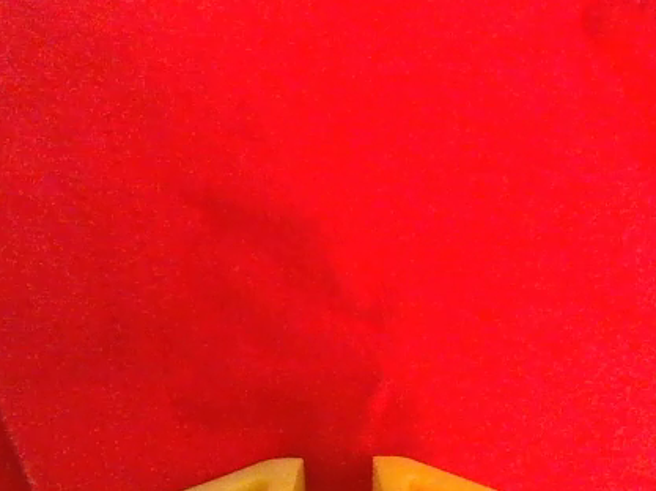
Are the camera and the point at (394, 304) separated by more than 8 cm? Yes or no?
yes

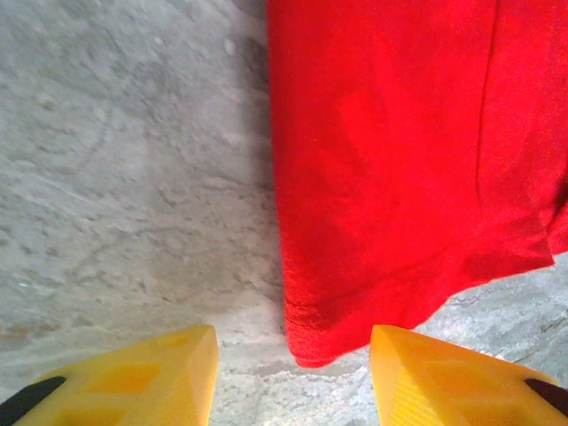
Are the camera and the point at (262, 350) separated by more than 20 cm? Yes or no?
no

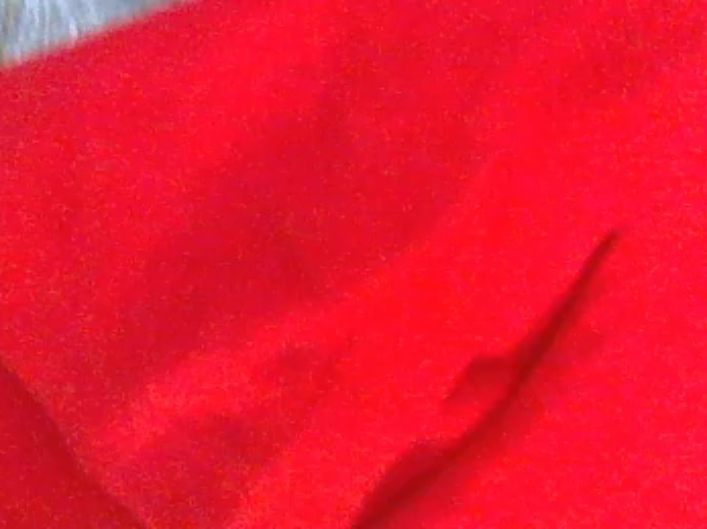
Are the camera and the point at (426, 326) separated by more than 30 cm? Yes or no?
no

